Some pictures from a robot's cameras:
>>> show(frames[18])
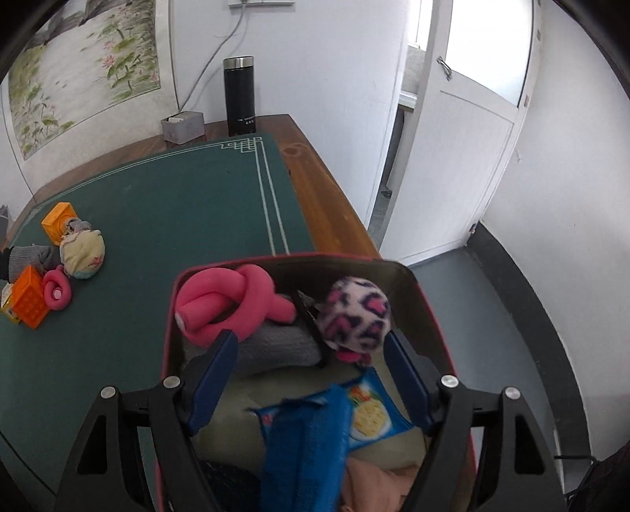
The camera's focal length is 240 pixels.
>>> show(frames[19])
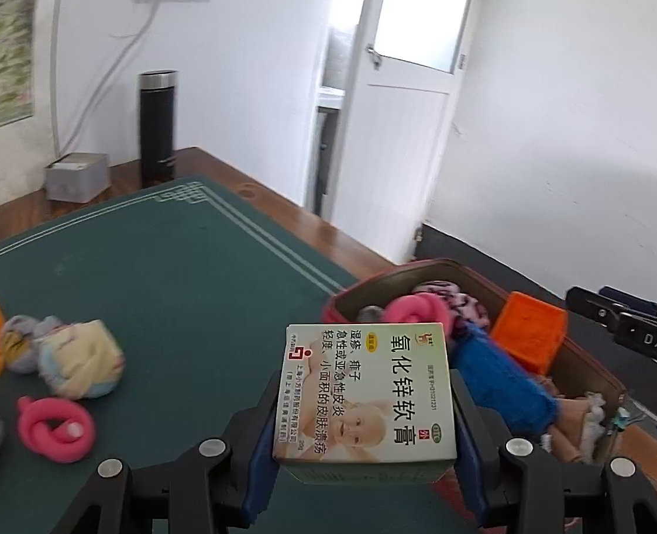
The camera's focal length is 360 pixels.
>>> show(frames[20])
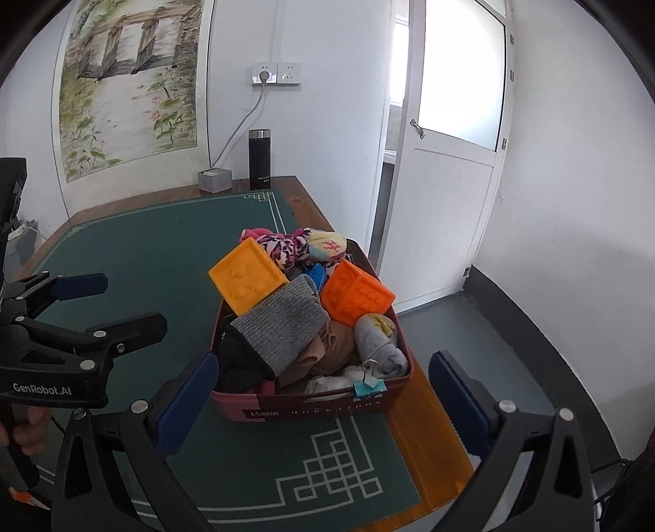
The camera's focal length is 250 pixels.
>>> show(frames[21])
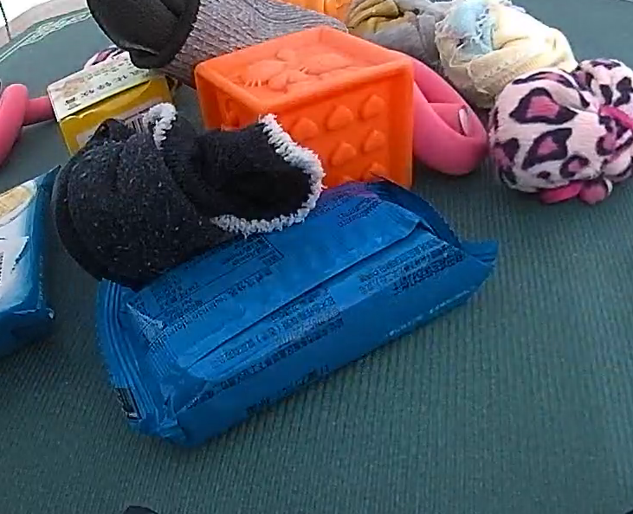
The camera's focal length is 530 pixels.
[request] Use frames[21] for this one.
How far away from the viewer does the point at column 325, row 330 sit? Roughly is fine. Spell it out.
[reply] thirteen centimetres
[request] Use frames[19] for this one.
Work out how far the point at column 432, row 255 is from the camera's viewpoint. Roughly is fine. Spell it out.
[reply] one hundred eighty-two centimetres
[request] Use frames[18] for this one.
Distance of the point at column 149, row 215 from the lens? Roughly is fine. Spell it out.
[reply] twenty-nine centimetres
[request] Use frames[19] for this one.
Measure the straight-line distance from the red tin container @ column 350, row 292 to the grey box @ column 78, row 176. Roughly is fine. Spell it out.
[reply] forty-eight centimetres
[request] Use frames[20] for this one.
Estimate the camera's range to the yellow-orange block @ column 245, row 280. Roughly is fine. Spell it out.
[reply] twenty-two centimetres
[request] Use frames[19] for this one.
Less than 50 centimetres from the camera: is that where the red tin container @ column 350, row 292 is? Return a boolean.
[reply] true
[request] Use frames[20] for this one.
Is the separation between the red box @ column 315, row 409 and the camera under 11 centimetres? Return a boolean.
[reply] false
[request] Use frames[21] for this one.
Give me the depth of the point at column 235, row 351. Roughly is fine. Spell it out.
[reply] twelve centimetres
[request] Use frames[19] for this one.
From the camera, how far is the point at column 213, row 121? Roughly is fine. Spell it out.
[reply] seventy-six centimetres
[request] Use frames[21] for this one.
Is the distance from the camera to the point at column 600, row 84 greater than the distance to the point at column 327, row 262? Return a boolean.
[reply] true
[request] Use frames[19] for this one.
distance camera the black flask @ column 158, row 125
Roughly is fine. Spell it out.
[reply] fifty-three centimetres
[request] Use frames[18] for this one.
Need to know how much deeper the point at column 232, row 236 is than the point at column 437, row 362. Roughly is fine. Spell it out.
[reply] thirteen centimetres
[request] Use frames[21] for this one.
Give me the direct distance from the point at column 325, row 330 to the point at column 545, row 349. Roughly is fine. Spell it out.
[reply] six centimetres
